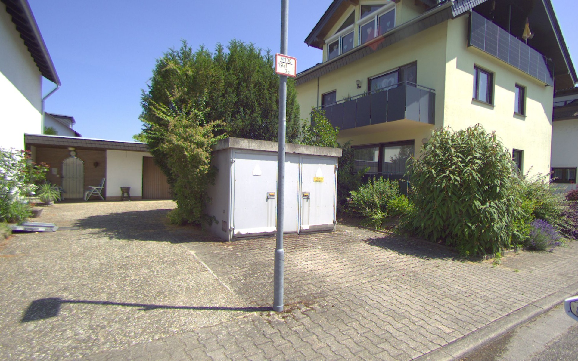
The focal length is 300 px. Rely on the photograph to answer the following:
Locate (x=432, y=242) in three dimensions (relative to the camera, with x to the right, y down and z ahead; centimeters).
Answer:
(315, 127, 661)

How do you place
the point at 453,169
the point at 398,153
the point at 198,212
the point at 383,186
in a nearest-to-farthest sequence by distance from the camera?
the point at 453,169 → the point at 198,212 → the point at 383,186 → the point at 398,153

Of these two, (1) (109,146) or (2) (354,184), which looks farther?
(1) (109,146)

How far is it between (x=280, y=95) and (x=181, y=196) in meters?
5.11

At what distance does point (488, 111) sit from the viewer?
1179 centimetres

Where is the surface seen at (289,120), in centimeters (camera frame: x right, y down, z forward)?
(-6, -176, 877)

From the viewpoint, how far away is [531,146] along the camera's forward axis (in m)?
14.3

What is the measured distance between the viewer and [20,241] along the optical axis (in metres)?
5.71

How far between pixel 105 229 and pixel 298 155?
484 cm

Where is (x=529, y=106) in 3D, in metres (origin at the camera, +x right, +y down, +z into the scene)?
(11.29, -3.47, 14.03)

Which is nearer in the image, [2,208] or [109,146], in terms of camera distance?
[2,208]

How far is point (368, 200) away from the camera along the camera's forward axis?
28.6ft

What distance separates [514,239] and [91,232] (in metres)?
9.59

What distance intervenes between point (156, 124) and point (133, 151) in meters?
8.55

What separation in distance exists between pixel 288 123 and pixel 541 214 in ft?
23.8

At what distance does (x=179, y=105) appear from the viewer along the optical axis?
7532 mm

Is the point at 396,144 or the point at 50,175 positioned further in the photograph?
the point at 50,175

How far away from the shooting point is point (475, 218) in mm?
5900

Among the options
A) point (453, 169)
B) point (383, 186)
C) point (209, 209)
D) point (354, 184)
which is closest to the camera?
point (453, 169)

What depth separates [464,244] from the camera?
5927mm

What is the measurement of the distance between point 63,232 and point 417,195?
7.87 m

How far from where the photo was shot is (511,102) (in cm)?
1358

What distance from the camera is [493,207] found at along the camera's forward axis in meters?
5.70
